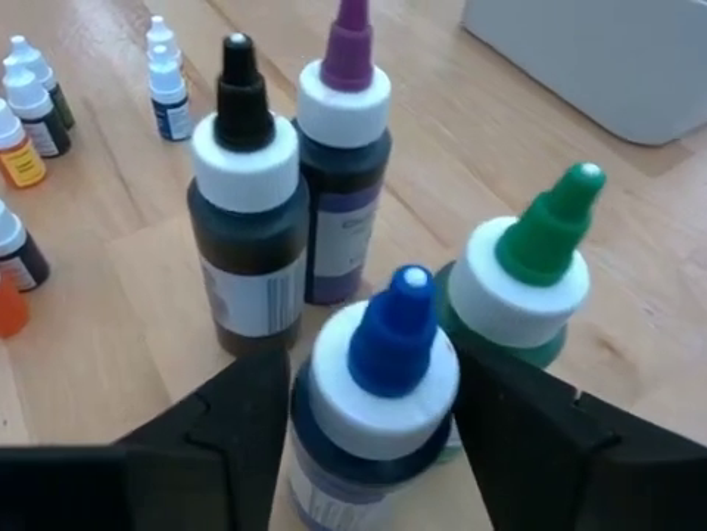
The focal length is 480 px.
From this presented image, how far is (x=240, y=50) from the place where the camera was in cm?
10.0

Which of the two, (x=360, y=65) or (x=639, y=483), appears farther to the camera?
(x=360, y=65)

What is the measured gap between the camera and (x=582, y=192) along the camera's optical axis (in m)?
0.087

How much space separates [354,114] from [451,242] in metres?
0.121

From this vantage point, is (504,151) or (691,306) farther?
(504,151)

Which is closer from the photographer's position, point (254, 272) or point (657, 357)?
point (254, 272)

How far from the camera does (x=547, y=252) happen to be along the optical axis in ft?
0.309

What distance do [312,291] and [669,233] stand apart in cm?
20.2

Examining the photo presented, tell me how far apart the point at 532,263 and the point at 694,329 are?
0.602 feet

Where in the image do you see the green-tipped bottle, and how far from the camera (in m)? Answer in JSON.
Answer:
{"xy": [520, 288], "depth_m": 0.099}

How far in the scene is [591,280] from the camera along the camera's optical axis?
23.9 cm

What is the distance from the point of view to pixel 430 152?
0.281 m

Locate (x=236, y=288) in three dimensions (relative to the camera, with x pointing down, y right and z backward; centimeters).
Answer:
(0.7, -3.6, -14.2)

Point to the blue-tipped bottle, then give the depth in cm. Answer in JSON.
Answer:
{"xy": [379, 387], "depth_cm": 8.0}

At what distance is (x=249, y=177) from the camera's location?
115mm

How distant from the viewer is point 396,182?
26.3 centimetres

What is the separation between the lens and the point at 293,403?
3.82 inches

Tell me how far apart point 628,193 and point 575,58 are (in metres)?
0.091

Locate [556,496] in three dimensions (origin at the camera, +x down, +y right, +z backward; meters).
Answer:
(0.032, 0.028, -0.067)
